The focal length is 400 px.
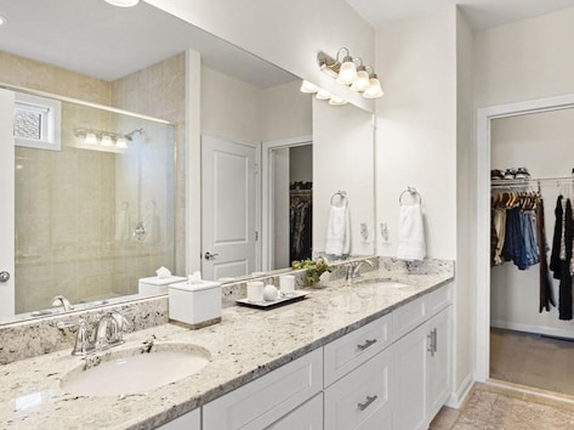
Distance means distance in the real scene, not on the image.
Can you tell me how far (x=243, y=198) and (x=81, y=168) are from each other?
821 millimetres

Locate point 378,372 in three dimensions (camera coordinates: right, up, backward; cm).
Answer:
(39, -67, -170)

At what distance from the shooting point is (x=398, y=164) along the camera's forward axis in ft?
9.94

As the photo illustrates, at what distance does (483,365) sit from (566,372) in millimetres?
766

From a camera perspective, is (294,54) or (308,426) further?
(294,54)

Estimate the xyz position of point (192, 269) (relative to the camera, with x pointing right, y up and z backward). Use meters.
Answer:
(-0.40, -0.23, -1.70)

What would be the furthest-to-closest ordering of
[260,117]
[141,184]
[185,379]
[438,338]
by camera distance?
1. [438,338]
2. [260,117]
3. [141,184]
4. [185,379]

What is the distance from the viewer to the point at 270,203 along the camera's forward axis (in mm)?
2177

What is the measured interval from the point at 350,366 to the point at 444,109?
2030 mm

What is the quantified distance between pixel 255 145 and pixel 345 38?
1.22 m

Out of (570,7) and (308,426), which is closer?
(308,426)

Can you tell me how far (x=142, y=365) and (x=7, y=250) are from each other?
0.51 m

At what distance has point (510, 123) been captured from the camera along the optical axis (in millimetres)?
4473

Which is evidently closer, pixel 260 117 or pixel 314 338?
pixel 314 338

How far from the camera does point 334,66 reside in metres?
2.59

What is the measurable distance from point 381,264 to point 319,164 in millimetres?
971

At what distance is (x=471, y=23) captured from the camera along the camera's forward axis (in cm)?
313

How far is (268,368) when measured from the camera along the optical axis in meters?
1.08

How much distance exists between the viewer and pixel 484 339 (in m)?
3.15

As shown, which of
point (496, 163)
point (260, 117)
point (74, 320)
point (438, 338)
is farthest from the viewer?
point (496, 163)

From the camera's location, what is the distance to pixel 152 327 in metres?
1.44

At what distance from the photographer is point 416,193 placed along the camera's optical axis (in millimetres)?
2934

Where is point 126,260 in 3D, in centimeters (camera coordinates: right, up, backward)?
(-59, -17, -147)
